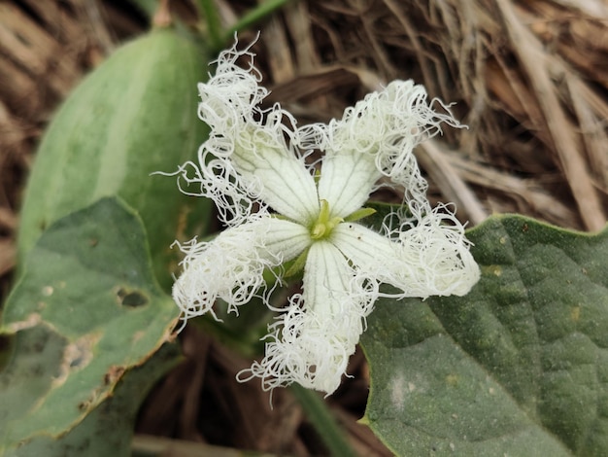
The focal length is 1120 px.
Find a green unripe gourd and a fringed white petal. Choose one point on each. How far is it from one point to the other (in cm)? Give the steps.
Green unripe gourd: at (126, 145), depth ≈ 20.0 cm
Fringed white petal: at (249, 148), depth ≈ 17.2 cm
Gap in the image plane ≈ 2.3 cm
Depth gap = 20.0 - 17.2 = 2.8 cm
Distance = √(gap in the image plane² + depth gap²) = √(2.3² + 2.8²) = 3.6 cm
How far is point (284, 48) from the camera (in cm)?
23.4
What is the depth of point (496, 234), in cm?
17.3
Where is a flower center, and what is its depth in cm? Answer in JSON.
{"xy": [323, 223], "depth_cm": 16.7}
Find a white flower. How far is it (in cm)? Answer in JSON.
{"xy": [316, 220], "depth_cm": 17.0}
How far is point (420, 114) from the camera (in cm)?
17.5
